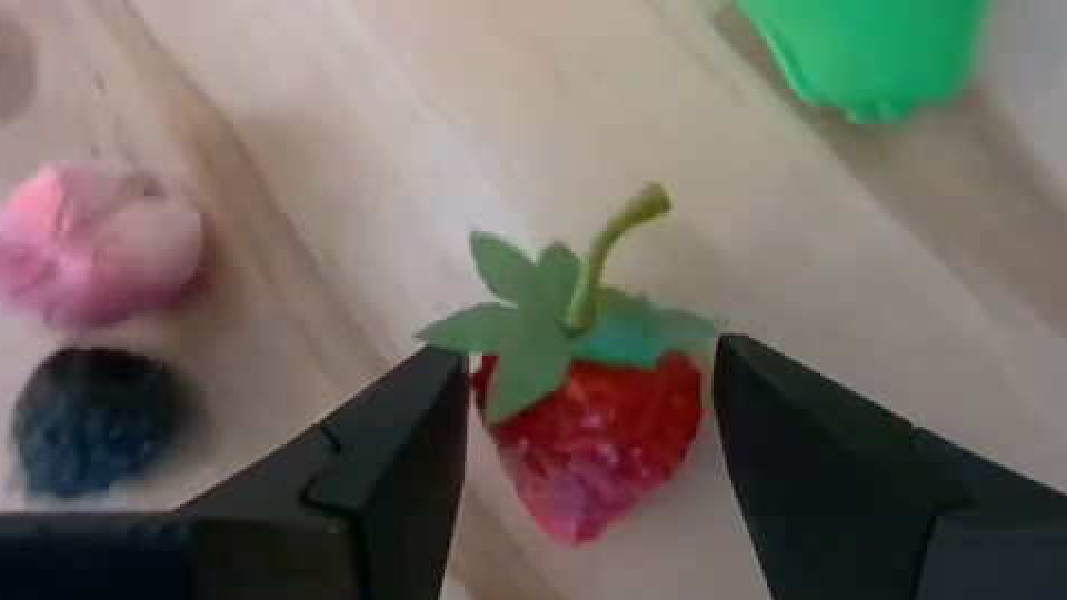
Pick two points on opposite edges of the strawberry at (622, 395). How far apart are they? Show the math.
Actual size ≈ 3.9 cm
Edges: (538, 257), (673, 477)
Apparent size = sqrt((673 - 538)^2 + (477 - 257)^2) = 258 px
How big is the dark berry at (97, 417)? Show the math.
Actual size ≈ 2.2 cm
Edges: (97, 350), (97, 492)
Apparent size = 492 - 350 = 142 px
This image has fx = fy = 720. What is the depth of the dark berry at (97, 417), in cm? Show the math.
Depth = focal length * actual size / apparent size = 720 * 2.2 / 142 = 11.2 cm
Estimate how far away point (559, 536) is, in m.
0.105
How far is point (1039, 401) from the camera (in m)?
0.107
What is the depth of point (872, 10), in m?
0.099
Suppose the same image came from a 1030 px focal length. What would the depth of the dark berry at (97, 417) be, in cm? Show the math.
Depth = focal length * actual size / apparent size = 1030 * 2.2 / 142 = 16.0 cm
